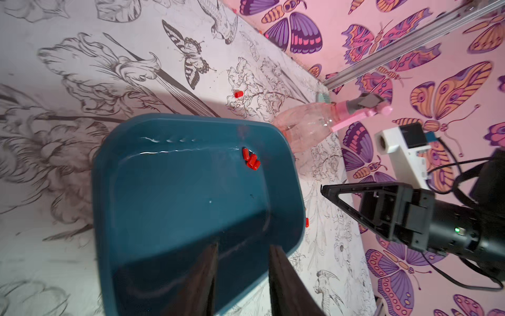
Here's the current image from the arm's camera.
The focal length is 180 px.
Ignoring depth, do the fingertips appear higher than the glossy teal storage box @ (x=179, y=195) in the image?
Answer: nope
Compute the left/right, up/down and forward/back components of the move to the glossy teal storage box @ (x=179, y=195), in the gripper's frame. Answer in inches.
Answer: left by 3.0 inches, then down by 1.8 inches, then forward by 4.1 inches
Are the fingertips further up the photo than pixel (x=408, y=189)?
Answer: nope
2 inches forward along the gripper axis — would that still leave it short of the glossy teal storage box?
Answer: yep
